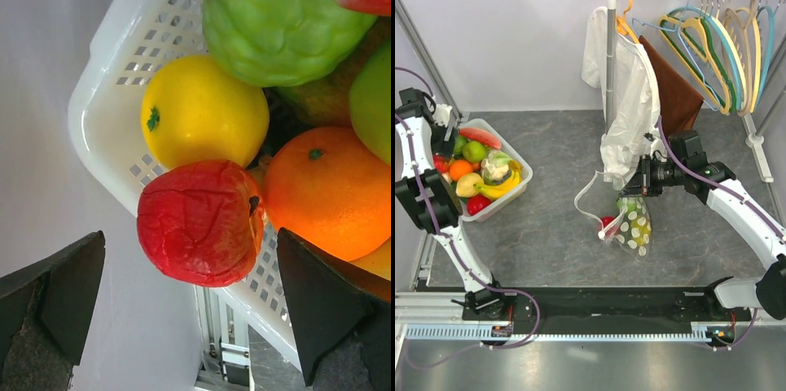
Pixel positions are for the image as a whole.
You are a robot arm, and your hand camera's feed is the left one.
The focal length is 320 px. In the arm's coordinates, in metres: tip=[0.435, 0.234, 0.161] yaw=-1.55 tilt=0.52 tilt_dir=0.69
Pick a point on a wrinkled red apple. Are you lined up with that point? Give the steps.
Wrinkled red apple: pixel (202, 221)
Where the gripper would land: (189, 236)
Offset right in the picture ≈ 0.007 m
Offset up in the picture ≈ 0.010 m
Picture right, in the arm's axes = (cos(yaw), sin(yaw)) = (cos(-1.55), sin(-1.55)) = (0.021, -1.000)
Picture up, in the arm's axes = (-sin(yaw), cos(yaw)) = (1.000, 0.021)
Move = offset right × picture right + offset up × picture up = 0.007 × (0.021, -1.000) + 0.010 × (1.000, 0.021) = (0.010, -0.007) m
Goal = tip + move = (0.435, 0.234) + (0.010, -0.007) = (0.445, 0.227) m
Length of the move = √(0.010² + (-0.007)²) = 0.012 m
Lined up (within 0.02 m)? 0.012 < 0.02, so yes
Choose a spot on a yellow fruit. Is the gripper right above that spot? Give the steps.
Yellow fruit: pixel (202, 110)
Where the gripper would land: (189, 236)
Offset right in the picture ≈ -0.009 m (as if seen from straight overhead; perspective puts the point's pixel right of the landing spot)
Offset up in the picture ≈ 0.048 m
Picture right, in the arm's axes = (cos(yaw), sin(yaw)) = (cos(-1.55), sin(-1.55)) = (0.021, -1.000)
Picture up, in the arm's axes = (-sin(yaw), cos(yaw)) = (1.000, 0.021)
Move = offset right × picture right + offset up × picture up = -0.009 × (0.021, -1.000) + 0.048 × (1.000, 0.021) = (0.048, 0.010) m
Goal = tip + move = (0.435, 0.234) + (0.048, 0.010) = (0.483, 0.244) m
Length of the move = √(0.048² + 0.010²) = 0.049 m
Lined up (within 0.02 m)? 0.049 ≥ 0.02, so no
